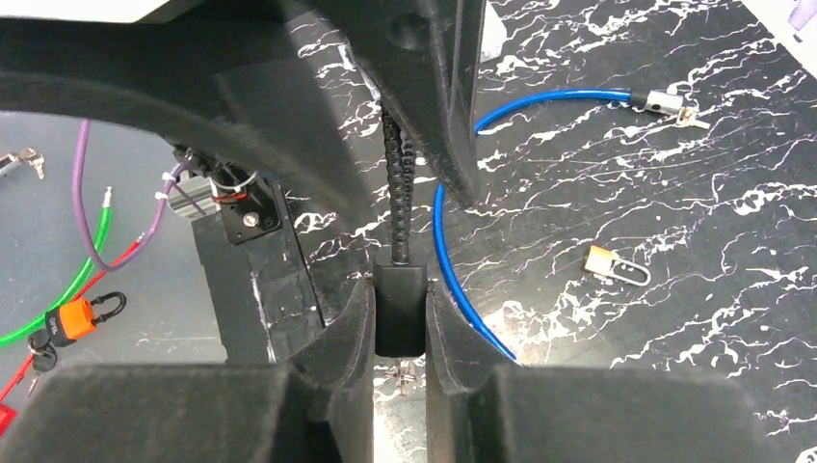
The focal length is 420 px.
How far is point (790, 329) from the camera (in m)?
0.443
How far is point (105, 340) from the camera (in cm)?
49.8
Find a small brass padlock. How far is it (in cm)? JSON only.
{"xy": [602, 260], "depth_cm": 47.3}
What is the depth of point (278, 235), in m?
0.527
